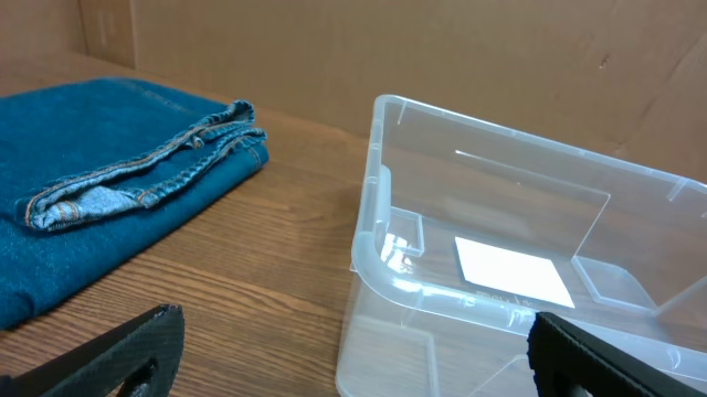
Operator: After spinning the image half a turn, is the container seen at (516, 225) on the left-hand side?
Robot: Yes
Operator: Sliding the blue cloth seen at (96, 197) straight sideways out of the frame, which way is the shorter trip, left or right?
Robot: Left
